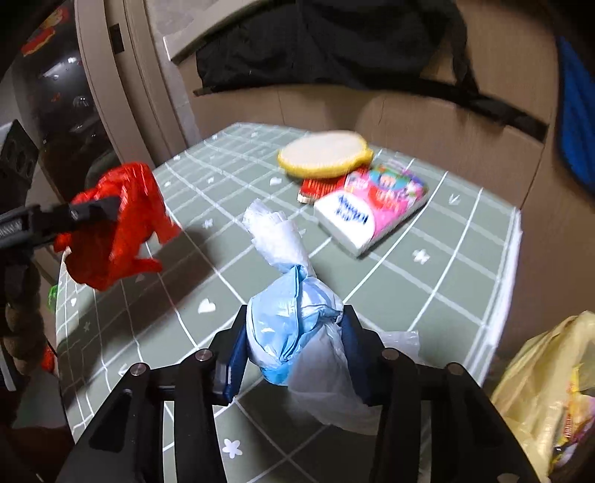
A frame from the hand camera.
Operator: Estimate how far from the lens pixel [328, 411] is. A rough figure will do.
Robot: 0.07 m.
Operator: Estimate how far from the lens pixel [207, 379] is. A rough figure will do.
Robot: 0.06 m.
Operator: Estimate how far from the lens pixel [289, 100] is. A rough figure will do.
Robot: 0.36 m.
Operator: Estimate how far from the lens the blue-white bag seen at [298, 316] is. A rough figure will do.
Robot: 0.09 m.
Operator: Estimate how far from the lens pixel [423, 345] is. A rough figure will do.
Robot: 0.12 m.
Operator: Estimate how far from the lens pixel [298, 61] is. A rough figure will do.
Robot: 0.26 m.
